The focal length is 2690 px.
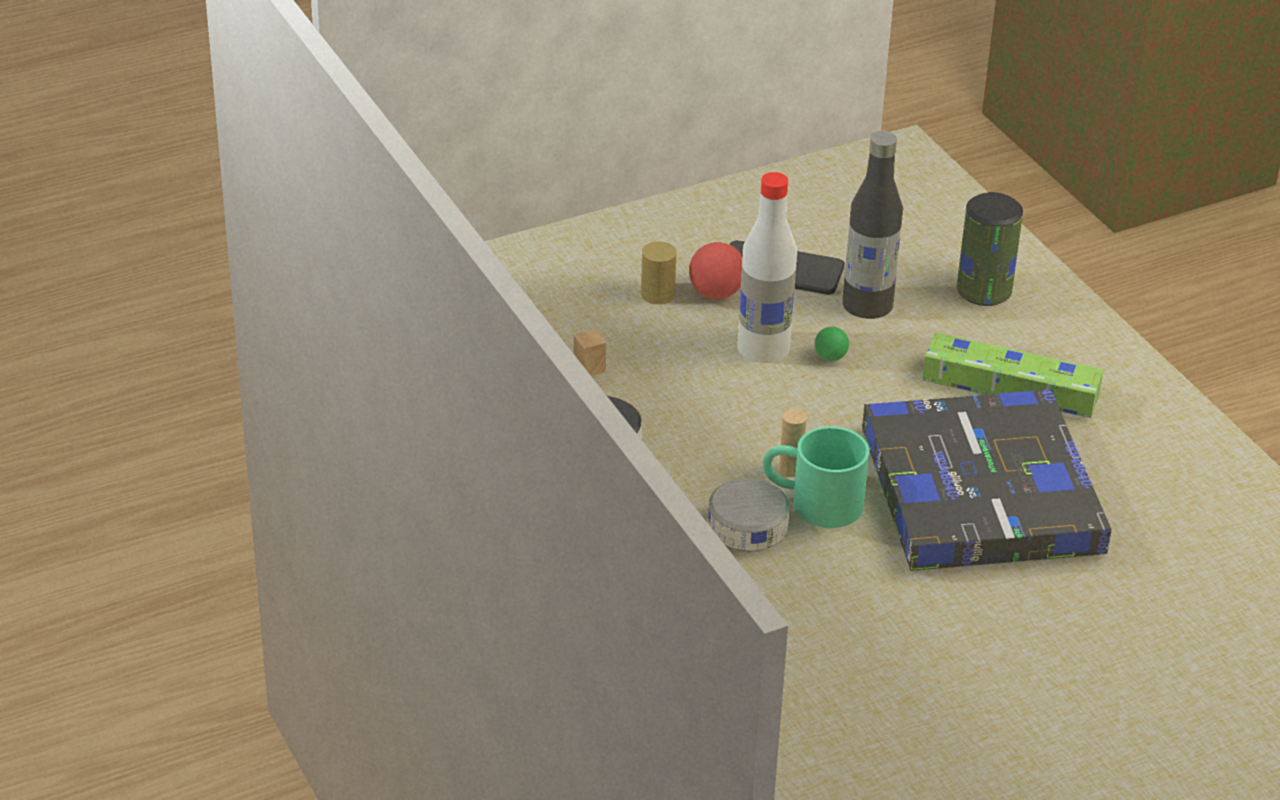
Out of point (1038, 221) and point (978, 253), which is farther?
point (1038, 221)

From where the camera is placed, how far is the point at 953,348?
119.44 inches

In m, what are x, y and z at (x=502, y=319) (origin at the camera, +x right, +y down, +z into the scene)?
(-0.118, -0.069, 2.301)

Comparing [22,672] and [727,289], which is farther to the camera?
[22,672]

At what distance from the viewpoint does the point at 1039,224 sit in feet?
14.653

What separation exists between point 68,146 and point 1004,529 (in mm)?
2307

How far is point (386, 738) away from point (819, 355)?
2.145 ft

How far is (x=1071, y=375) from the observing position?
3000 millimetres

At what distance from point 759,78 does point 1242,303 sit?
4.027 ft

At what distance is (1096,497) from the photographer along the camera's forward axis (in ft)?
9.310

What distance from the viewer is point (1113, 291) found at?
4.324m

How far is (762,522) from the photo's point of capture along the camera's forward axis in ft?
9.169

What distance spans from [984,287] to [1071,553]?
17.29 inches

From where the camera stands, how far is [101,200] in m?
4.454

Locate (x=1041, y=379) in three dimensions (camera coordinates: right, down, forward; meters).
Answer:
(0.447, -0.023, 2.993)

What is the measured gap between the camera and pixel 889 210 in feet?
9.991

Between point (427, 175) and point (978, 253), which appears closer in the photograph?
point (427, 175)
